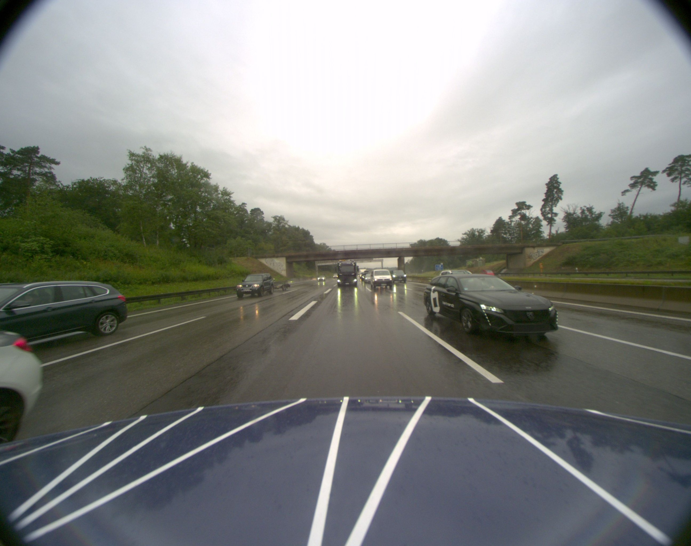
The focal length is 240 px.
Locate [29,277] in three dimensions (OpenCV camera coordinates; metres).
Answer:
(-15.33, 0.08, 11.72)

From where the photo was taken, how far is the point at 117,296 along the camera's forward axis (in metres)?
7.49

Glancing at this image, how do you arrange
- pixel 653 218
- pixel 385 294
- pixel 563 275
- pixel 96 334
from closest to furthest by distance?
pixel 96 334 → pixel 385 294 → pixel 563 275 → pixel 653 218

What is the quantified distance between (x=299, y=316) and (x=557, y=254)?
5482cm

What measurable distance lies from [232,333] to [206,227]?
88.2ft

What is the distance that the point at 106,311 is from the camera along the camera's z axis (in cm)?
690

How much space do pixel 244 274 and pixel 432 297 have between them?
97.1 ft

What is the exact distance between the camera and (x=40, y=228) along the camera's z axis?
14295mm

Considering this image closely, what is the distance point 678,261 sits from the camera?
90.0 ft

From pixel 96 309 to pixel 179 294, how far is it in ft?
33.7

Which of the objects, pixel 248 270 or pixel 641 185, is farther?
pixel 641 185

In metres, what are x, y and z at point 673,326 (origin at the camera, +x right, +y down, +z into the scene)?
(8.69, 1.34, 6.45)

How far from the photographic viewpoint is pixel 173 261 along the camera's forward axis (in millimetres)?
23498

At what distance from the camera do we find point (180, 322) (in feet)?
31.0

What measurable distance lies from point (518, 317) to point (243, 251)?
2683 inches

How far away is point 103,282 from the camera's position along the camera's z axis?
14298 mm

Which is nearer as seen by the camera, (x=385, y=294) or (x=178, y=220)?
(x=385, y=294)

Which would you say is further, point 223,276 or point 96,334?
point 223,276

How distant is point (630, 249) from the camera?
110ft

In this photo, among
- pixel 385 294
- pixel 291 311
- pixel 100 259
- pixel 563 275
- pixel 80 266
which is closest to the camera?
pixel 291 311

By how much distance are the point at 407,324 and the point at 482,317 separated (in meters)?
2.49

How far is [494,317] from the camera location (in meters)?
5.55

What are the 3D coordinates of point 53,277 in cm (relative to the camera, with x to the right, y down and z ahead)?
(-1513, 7, 1250)
